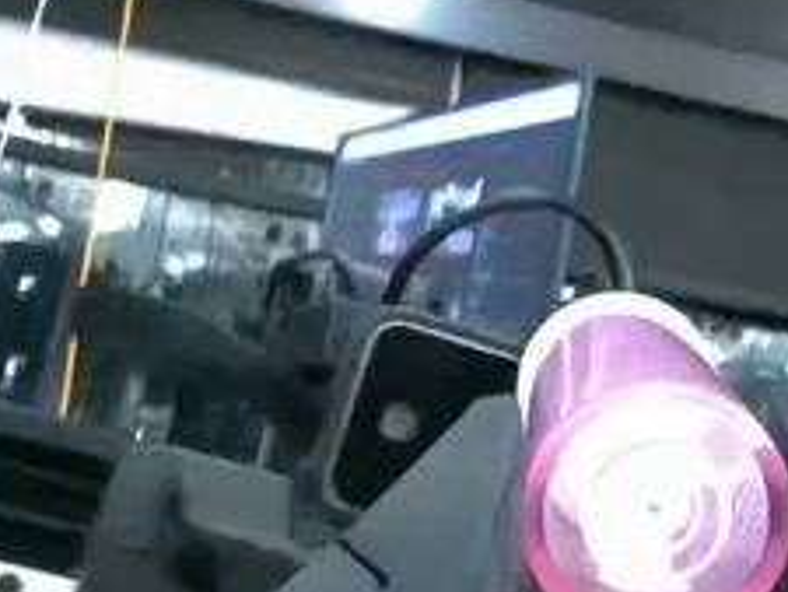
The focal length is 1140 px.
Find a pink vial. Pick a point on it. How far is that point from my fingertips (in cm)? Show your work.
Where the fingertips would meet: at (652, 435), depth: about 10.9 cm
Pink vial: at (656, 485), depth: about 8.9 cm
Ahead = object depth - fingertip depth = 8.9 - 10.9 = -2.0 cm
Right of the fingertips: about -0.2 cm
Down from the fingertips: about 0.1 cm
Distance = sqrt(ahead^2 + right^2 + down^2) = sqrt((-2.0)^2 + (-0.2)^2 + 0.1^2) = 2.0 cm
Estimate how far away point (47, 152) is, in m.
3.327
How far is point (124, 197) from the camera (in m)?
3.345
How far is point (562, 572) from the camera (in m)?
0.090
